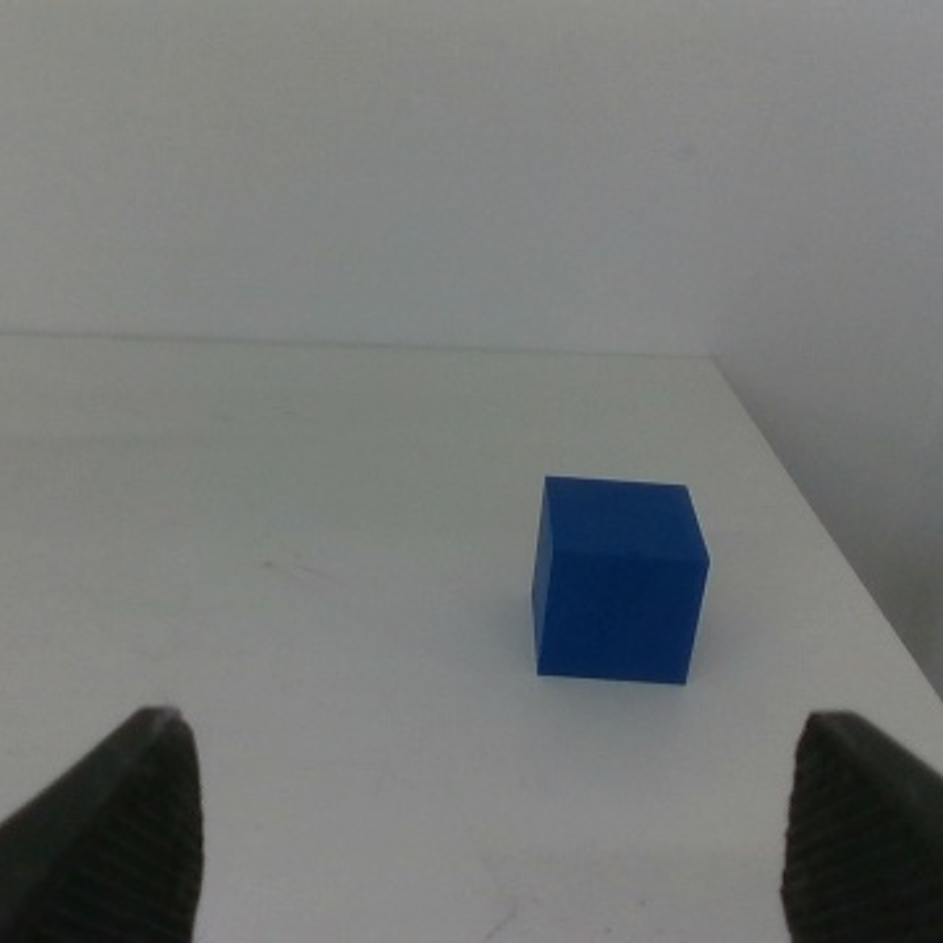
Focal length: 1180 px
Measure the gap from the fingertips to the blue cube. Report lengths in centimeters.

Around 25.7 cm to the blue cube.

